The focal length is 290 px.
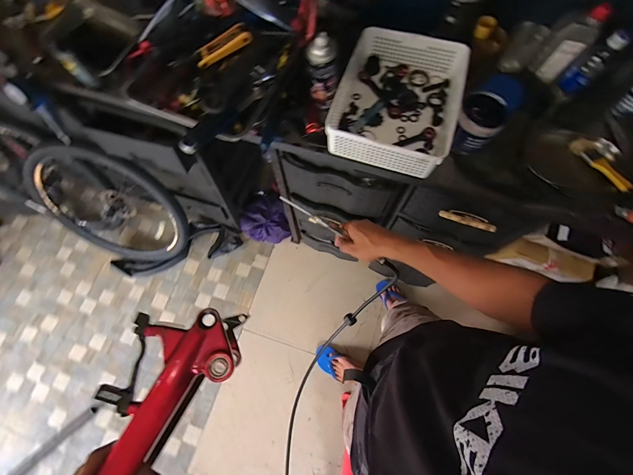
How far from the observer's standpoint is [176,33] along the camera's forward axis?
652 millimetres

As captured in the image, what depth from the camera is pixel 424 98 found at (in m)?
0.701

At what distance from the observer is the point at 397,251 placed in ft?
1.643

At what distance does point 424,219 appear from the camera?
867 mm

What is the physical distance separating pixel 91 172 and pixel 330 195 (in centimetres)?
102.2

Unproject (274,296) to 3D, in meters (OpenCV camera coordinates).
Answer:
(-0.210, 0.293, 1.458)

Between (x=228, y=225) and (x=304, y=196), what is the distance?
0.721 m

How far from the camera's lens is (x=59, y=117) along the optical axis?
88.4 centimetres

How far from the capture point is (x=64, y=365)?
1.385m

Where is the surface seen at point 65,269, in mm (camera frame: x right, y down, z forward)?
(-1292, 163, 1512)

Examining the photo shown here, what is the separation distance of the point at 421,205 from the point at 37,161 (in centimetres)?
142.0

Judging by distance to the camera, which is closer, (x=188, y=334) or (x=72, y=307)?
(x=188, y=334)

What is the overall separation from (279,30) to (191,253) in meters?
1.156

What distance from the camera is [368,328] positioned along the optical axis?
1.390 m

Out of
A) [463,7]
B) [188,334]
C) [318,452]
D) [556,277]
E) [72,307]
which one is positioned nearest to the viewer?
[188,334]

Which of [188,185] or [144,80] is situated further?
[188,185]

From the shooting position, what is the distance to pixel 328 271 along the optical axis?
1467mm

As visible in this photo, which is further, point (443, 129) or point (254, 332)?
point (254, 332)

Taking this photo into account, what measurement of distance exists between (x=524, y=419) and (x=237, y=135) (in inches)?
24.96

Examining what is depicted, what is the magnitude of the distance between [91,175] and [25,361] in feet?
3.201

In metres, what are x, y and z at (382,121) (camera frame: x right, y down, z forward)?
(0.154, -0.272, 0.688)

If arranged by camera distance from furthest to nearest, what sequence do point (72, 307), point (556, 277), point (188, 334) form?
point (72, 307), point (556, 277), point (188, 334)

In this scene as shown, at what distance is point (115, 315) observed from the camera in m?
1.452
